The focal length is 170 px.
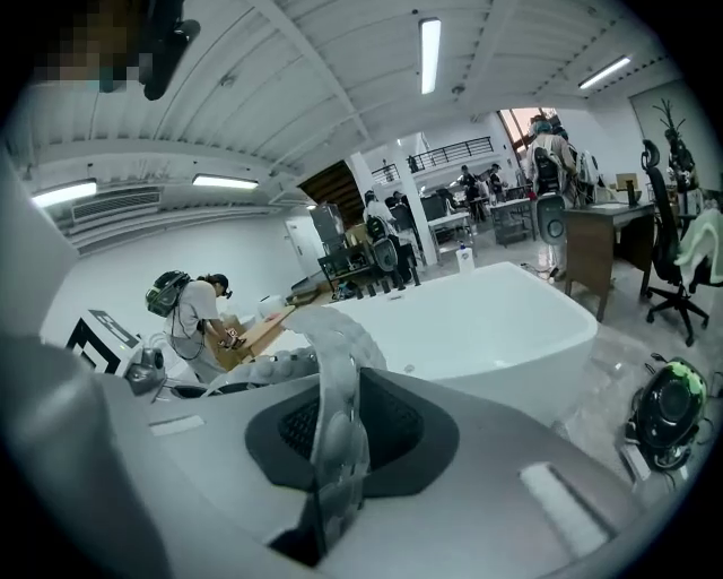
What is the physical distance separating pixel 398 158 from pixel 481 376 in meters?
3.37

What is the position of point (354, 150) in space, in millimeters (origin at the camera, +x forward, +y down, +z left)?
(2751, -2551, 117)

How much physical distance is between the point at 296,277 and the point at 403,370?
4754 mm

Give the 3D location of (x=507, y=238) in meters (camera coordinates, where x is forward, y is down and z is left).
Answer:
(2.518, -0.874, -2.730)

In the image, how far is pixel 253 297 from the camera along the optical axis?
3391mm

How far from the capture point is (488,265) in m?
2.19

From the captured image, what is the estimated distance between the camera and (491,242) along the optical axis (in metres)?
2.88

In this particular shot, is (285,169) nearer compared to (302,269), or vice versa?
(285,169)

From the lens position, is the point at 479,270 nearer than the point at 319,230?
Yes

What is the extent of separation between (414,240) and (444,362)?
2538 millimetres

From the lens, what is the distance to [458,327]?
0.57 m

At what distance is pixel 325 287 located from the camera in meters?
3.88

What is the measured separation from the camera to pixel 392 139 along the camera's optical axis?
2.48 m

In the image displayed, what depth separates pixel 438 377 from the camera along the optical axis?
0.42 metres

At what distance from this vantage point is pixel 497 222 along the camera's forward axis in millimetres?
2518

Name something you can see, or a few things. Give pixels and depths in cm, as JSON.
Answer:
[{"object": "tub", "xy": [485, 321], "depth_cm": 53.6}]

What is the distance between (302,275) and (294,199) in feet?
7.21

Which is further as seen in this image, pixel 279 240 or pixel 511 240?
pixel 279 240
